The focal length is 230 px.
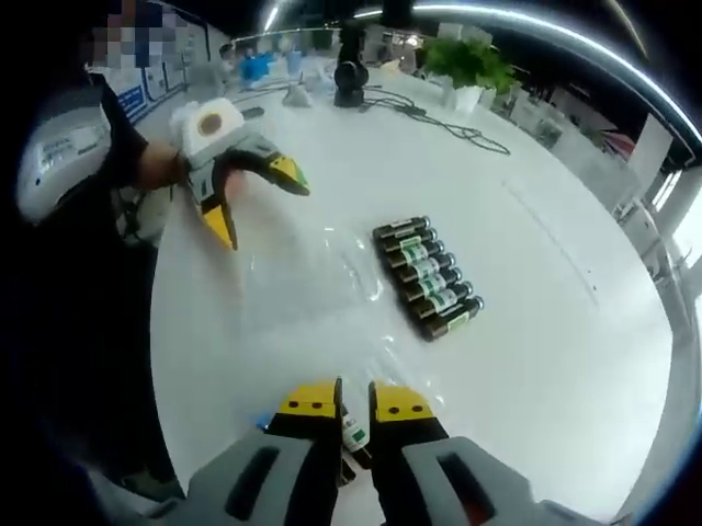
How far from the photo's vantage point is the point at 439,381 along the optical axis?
0.170 m

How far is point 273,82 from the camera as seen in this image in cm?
74.9

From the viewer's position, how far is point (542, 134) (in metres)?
2.488

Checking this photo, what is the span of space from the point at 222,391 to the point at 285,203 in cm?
22.6

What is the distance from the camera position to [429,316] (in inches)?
7.48

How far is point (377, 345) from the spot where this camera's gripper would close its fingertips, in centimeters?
5.8

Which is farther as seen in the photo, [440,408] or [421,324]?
[421,324]

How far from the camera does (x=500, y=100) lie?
2959mm

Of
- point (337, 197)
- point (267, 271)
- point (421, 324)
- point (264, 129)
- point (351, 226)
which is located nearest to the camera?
point (421, 324)

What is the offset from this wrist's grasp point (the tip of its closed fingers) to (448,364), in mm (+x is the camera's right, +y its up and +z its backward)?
(61, -26, -51)

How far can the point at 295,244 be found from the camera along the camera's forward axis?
0.781ft

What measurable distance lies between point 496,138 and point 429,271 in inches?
23.89

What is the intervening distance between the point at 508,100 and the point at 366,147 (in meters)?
4.718

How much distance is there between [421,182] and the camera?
1.074 feet

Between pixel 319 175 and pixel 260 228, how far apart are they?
0.405 feet

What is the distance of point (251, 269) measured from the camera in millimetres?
216

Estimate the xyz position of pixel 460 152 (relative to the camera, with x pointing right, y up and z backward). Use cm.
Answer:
(20.4, 24.6, -41.6)

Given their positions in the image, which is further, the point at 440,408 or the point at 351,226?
the point at 351,226

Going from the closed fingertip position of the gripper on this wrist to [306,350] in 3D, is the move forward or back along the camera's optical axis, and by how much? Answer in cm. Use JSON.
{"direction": "forward", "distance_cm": 5.0}

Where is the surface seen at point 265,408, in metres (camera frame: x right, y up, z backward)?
(-0.075, -0.108, -0.145)

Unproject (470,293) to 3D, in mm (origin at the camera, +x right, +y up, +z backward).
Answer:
(102, -23, -207)

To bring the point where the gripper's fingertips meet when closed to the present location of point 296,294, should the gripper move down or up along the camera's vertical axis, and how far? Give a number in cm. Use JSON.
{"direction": "up", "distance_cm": 3.3}

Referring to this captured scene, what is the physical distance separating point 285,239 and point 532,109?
4622 millimetres

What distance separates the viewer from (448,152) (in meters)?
0.407

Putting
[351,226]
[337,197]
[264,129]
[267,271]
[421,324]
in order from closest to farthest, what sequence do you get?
[421,324] → [267,271] → [351,226] → [337,197] → [264,129]

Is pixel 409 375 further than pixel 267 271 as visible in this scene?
No

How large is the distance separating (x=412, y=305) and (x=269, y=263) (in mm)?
145
